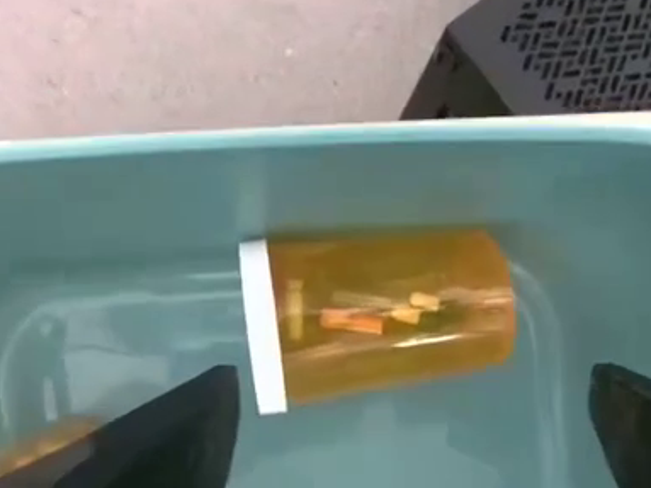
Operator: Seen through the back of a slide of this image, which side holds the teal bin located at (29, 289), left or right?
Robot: right
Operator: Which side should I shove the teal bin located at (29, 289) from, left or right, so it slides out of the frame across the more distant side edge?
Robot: left
